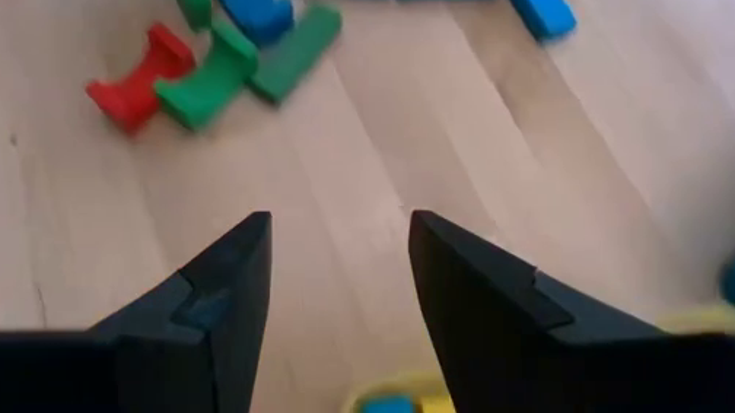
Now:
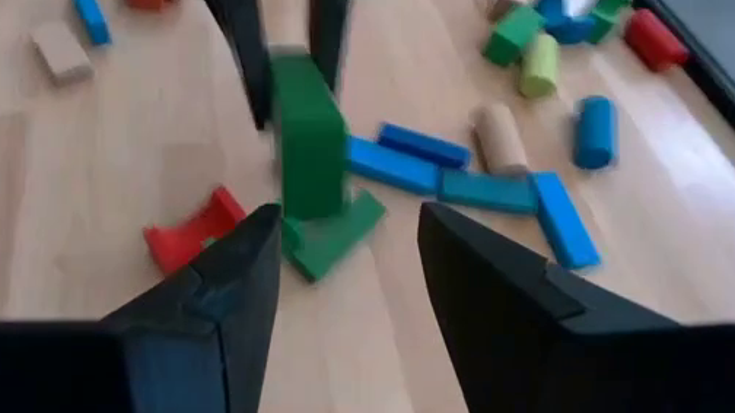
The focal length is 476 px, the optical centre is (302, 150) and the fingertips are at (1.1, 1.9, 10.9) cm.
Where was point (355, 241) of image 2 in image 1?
[312, 54]
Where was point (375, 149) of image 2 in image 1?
out of view
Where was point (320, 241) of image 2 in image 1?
[275, 62]
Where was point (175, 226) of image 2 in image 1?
[119, 78]
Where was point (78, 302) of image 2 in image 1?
[42, 175]
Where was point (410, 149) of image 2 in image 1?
out of view
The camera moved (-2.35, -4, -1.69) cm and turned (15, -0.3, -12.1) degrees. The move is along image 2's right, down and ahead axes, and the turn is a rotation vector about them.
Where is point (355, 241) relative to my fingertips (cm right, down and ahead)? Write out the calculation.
Match in image 1: (312, 54)
Lens distortion: small
Without the rotation = (312, 54) rotated by (-15, 0.3, 12.1) degrees = (321, 183)
Disparity in y = 183 - 241 = -58 px
Pixels from centre = 183 - 150 = 33 px
Depth = (focal length * move down - pixels from centre * move ahead) / disparity = (476 * (-4) - 33 * (-1.69)) / (-58) = (-1904 - (-55.77)) / (-58) = -1848.23 / (-58) = 31.9 cm
Right of the camera = (x - centre x) * depth / focal length = (355 - 302) * 31.9 / 476 = 3.6 cm
Down from the camera = (y - centre y) * depth / focal length = (241 - 150) * 31.9 / 476 = 6.1 cm
Offset = (right, down, depth) - fingertips = (3.6, 6.1, 31.9) - (1.1, 1.9, 10.9) = (2.5, 4.2, 21.0) cm
Would closing now pinch that exact spot? no
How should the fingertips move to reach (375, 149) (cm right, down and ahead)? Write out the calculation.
Match in image 1: out of view, so can't triangulate
Depth by eye ~ 36.6 cm
Right of the camera = (x - centre x) * depth / focal length = (375 - 302) * 36.6 / 476 = 5.6 cm
Down from the camera = (y - centre y) * depth / focal length = (149 - 150) * 36.6 / 476 = -0.1 cm
Offset = (right, down, depth) - fingertips = (5.6, -0.1, 36.6) - (1.1, 1.9, 10.9) = (4.5, -2.0, 25.7) cm
Would closing now pinch that exact spot? no
